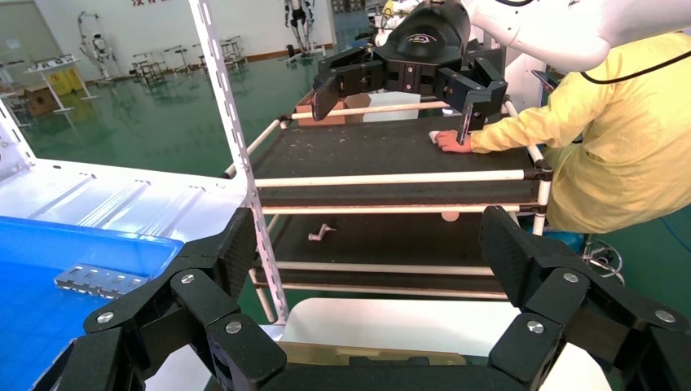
Q1. What's the camera's distance to point <640, 191>? Use a full sentence.
A1. In this image, the depth of point <640, 191> is roughly 1.21 m.

Q2. i need the depth for point <147, 251>
Tell me briefly.
A2. Along the camera's viewing axis, point <147, 251> is 0.46 m out.

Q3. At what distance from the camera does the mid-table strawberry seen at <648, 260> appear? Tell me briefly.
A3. I can't see the mid-table strawberry here.

